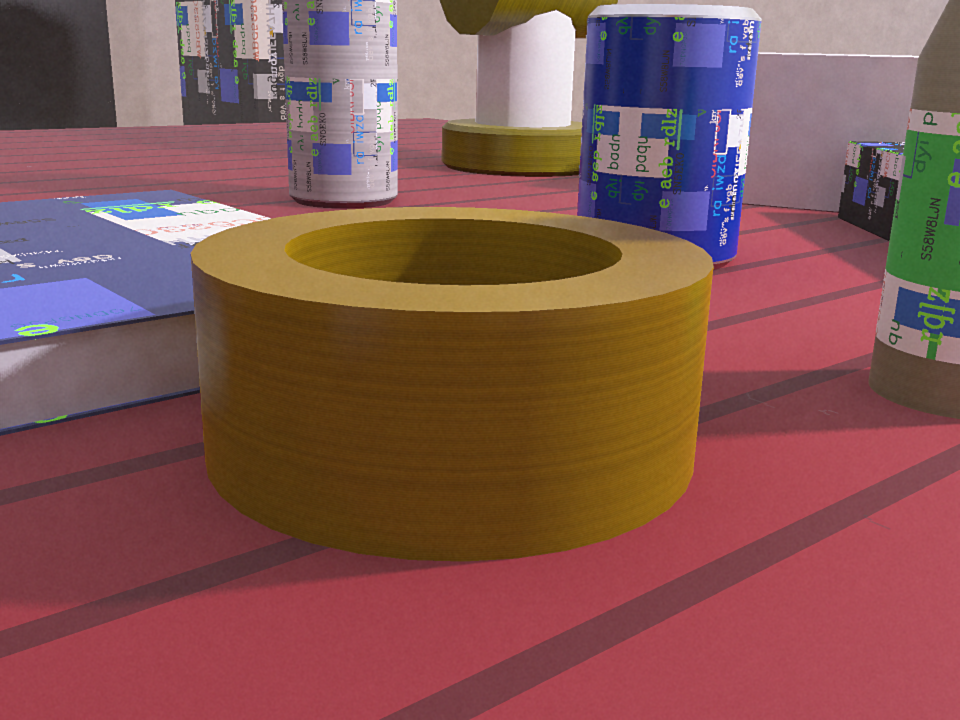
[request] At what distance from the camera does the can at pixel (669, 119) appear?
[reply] 0.397 meters
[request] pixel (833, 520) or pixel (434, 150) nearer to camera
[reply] pixel (833, 520)
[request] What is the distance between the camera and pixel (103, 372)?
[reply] 0.246 meters
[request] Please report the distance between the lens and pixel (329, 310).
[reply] 0.169 meters
